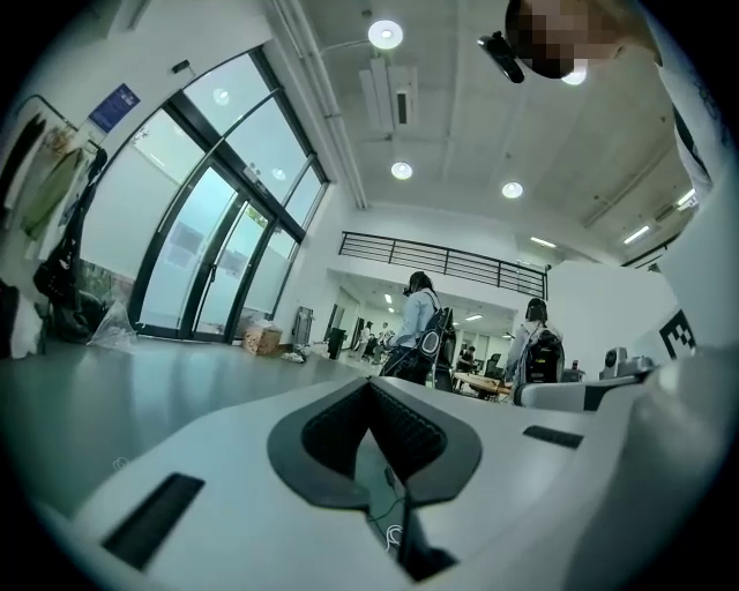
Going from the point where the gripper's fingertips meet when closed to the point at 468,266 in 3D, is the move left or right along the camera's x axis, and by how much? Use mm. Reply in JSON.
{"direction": "right", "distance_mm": 2744}

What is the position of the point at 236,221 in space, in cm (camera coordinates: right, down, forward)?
(-206.3, -114.7, 224.8)

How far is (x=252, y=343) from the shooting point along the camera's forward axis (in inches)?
105.28

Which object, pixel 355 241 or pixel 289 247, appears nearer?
pixel 289 247

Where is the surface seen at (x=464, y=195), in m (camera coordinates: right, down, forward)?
(3.152, -3.218, 4.850)

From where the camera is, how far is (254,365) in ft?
7.16

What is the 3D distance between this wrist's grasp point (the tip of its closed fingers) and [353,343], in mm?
7185

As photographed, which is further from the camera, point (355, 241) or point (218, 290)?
point (355, 241)

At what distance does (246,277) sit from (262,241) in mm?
712

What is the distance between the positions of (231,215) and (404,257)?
13.292 feet

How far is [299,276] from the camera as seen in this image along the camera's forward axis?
379.9 cm

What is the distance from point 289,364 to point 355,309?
464.6cm

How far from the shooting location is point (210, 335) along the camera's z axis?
2.15 m

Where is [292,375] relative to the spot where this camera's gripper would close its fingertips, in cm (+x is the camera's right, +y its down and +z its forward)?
(-113.6, 117.5, 226.4)

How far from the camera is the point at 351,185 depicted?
470.8 centimetres

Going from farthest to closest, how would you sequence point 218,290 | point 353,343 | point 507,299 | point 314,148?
point 353,343 > point 507,299 > point 314,148 > point 218,290

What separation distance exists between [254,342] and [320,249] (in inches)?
106.27

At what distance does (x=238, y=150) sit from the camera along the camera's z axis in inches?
71.72

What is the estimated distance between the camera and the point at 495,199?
15.205ft

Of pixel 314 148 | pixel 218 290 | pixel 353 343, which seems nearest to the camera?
pixel 218 290

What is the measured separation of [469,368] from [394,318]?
3327mm

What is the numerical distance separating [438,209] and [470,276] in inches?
93.72

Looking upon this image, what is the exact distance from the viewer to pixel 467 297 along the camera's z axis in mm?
4200

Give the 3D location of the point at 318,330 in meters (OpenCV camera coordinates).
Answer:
(-1.501, 1.105, 5.104)

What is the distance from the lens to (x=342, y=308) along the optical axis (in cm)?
694.8

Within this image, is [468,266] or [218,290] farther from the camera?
[468,266]

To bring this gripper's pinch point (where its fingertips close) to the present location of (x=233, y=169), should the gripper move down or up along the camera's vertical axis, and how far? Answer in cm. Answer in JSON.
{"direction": "up", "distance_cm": 187.6}
